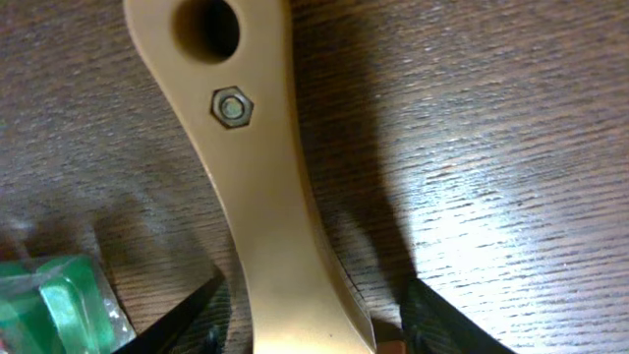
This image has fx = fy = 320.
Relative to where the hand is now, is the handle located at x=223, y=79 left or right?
left
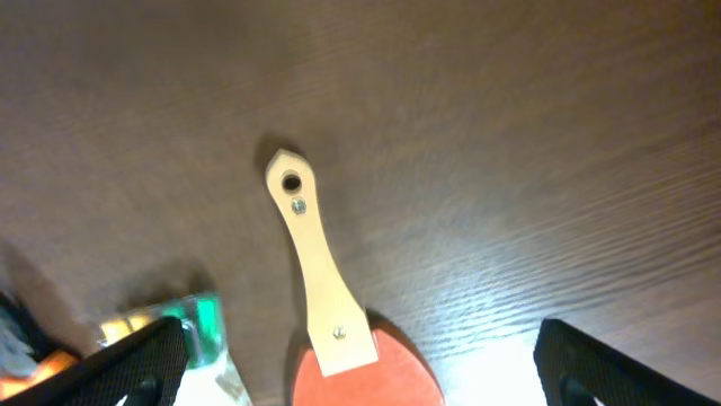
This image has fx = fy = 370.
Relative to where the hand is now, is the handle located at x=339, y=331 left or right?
left
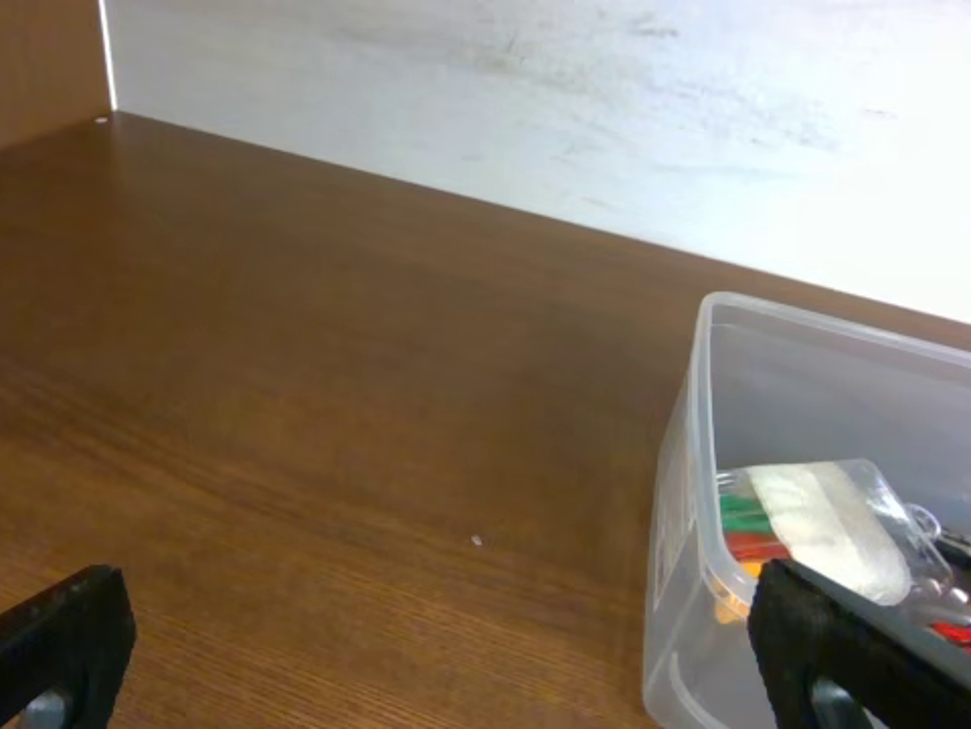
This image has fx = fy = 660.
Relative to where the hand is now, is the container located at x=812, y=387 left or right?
right
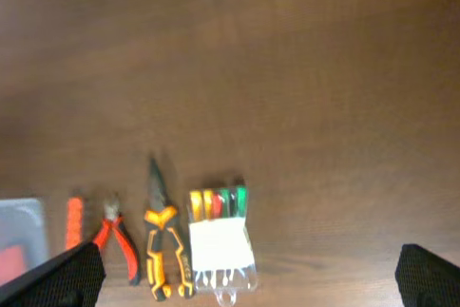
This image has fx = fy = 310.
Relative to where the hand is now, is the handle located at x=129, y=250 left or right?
left
